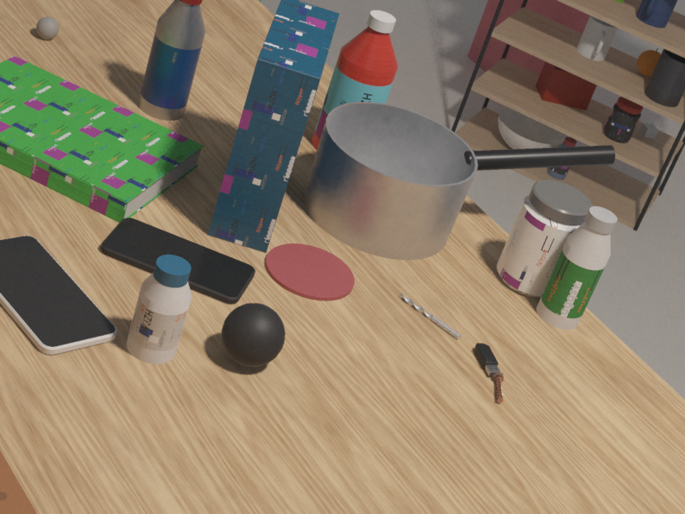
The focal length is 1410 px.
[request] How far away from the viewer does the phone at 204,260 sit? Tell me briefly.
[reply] From where the picture was taken, the phone at 204,260 is about 1.36 meters away.
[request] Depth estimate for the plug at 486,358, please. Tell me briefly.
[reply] The depth of the plug at 486,358 is 1.36 meters.
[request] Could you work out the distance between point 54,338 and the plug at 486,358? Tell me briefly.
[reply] Point 54,338 and the plug at 486,358 are 0.42 meters apart.
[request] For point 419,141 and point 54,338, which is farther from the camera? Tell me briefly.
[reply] Of point 419,141 and point 54,338, the camera is farther from point 419,141.
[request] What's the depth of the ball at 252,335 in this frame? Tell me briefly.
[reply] In camera coordinates, the ball at 252,335 has a depth of 1.22 meters.
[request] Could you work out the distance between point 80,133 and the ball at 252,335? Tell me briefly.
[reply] The vector from point 80,133 to the ball at 252,335 has a length of 0.36 meters.
